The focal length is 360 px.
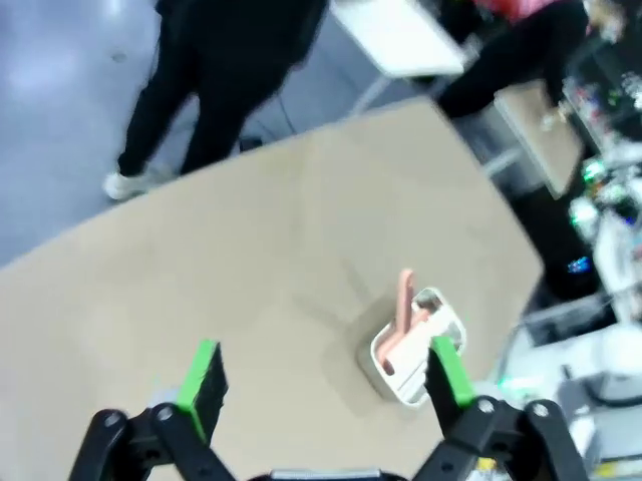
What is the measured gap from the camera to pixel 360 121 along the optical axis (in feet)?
2.485

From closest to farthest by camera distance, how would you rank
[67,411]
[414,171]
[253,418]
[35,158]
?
[67,411] < [253,418] < [414,171] < [35,158]

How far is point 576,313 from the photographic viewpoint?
206.0 centimetres

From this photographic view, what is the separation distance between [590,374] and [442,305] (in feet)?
1.769

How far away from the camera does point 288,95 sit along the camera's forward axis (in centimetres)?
189.4

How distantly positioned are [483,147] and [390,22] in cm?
180.3

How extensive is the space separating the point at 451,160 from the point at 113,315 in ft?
2.703

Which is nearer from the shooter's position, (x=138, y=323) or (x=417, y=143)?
(x=138, y=323)

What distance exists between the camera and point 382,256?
0.640m

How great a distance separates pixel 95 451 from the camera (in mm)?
72

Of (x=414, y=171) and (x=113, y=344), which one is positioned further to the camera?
(x=414, y=171)

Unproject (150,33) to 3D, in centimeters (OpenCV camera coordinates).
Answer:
(-93.4, -117.0, 160.8)

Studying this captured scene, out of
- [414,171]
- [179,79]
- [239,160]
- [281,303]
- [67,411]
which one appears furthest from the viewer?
[179,79]

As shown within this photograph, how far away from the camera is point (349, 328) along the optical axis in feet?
1.807

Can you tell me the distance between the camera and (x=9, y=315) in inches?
12.87

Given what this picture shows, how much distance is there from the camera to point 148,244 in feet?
1.491

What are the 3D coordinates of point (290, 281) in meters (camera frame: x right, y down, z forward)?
(-0.045, 0.052, 0.536)

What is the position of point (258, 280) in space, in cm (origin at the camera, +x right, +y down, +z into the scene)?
(-8.9, 4.8, 51.2)

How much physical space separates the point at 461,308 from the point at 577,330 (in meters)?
2.050

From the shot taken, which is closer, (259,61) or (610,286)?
(259,61)

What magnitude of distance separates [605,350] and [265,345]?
801mm

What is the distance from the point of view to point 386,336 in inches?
20.33

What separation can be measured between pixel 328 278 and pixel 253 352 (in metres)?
0.170
